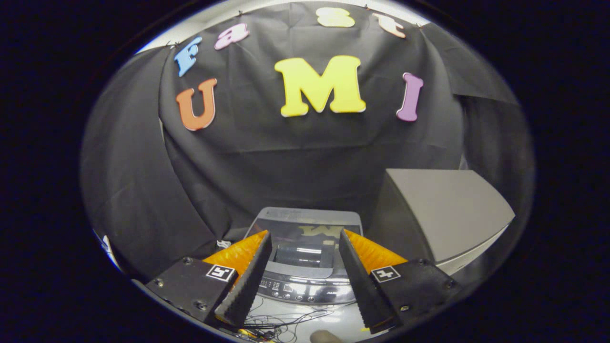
depth reading for the small grey top-loading washing machine @ (305,224): 45.5cm
distance from camera to the spot at (371,182): 75.2cm
shallower of the spot at (266,143) and the spot at (311,189): the spot at (266,143)
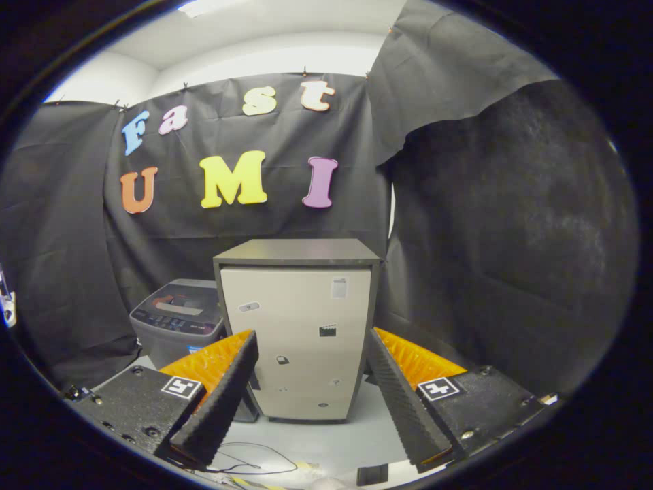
depth reading for the spot at (166,321): 50.7cm
distance from camera to the spot at (452,295): 61.4cm
shallower of the spot at (212,190) and the spot at (500,234): the spot at (500,234)
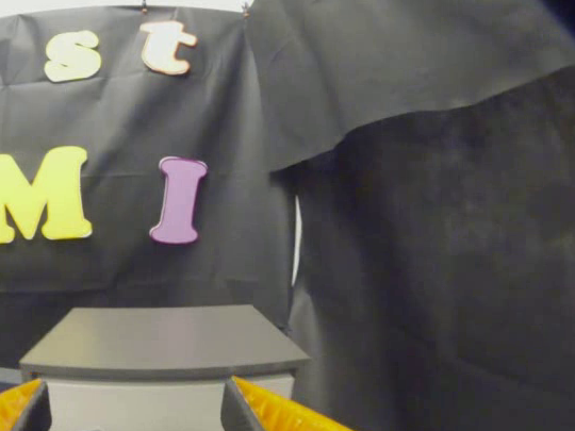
depth reading for the spot at (108,392): 31.3cm
distance from camera to the spot at (67,321): 44.4cm
shallower of the spot at (367,129) and the spot at (428,284): the spot at (428,284)
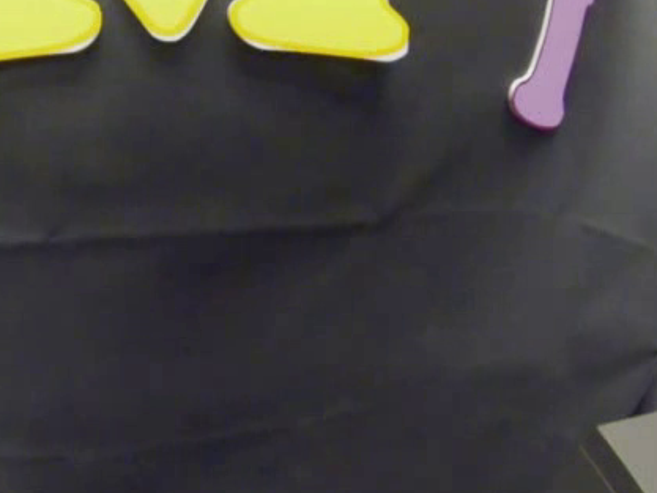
depth reading for the spot at (389,407): 63.4cm
distance from camera to the creased matte black cloth wall @ (92,311): 40.1cm
